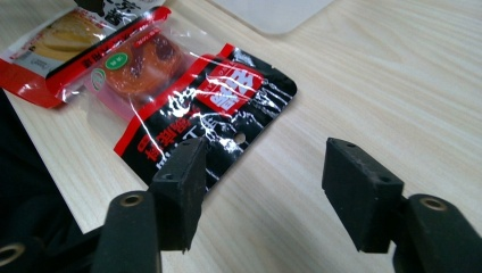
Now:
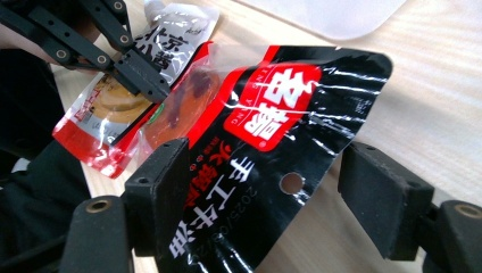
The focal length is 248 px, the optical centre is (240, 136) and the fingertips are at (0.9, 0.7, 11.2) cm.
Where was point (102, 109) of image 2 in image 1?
[45, 48]
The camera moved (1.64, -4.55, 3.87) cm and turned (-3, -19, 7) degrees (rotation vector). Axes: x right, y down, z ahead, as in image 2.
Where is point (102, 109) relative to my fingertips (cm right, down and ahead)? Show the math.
Same point in image 1: (45, 48)
Lens distortion: small
Without the rotation = (45, 48) rotated by (3, 19, -7) degrees = (144, 66)
Disparity in y = 66 − 109 = -43 px
Pixels from centre = 66 − 136 = -70 px
Depth = (focal length × move down − pixels from centre × move ahead) ÷ disparity = (248 × (-4.55) − (-70) × 3.87) ÷ (-43) = (-1128.4 − (-270.9)) ÷ (-43) = -857.5 ÷ (-43) = 19.9 cm
Right of the camera = (x − centre x) × depth ÷ focal length = (102 − 240) × 19.9 ÷ 248 = -11.1 cm
Down from the camera = (y − centre y) × depth ÷ focal length = (109 − 136) × 19.9 ÷ 248 = -2.2 cm
Offset = (right, down, depth) − fingertips = (-11.1, -2.2, 19.9) − (0.9, 0.7, 11.2) = (-12.0, -2.9, 8.7) cm
Between the fingers? no
